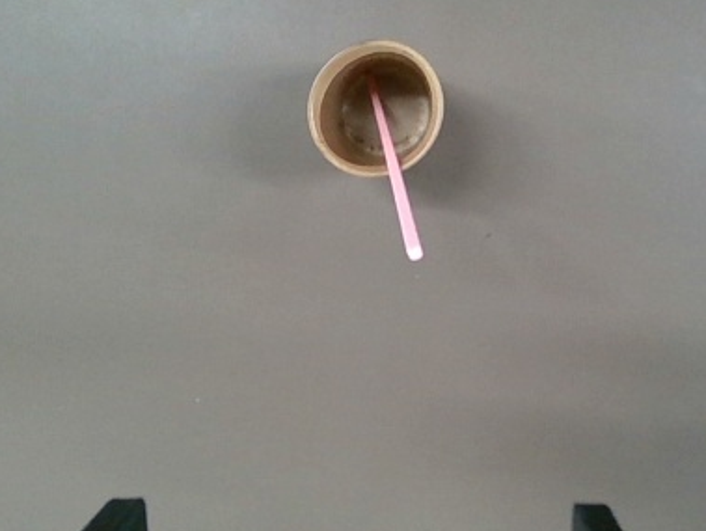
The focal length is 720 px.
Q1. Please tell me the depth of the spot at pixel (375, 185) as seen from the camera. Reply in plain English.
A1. Somewhere near 22.4 inches.

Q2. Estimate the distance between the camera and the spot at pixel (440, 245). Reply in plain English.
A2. 22.5 inches from the camera.

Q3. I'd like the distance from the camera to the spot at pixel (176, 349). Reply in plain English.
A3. The depth is 23.9 inches.

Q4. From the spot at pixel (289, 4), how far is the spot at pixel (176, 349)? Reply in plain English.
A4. ~11.4 inches

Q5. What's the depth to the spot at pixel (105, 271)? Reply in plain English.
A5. It's 23.7 inches away.

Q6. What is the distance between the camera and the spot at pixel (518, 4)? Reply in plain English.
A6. 21.0 inches from the camera.

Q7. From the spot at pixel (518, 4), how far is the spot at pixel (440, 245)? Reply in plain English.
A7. Estimated: 7.6 inches.

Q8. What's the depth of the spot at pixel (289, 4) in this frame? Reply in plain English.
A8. About 21.6 inches.

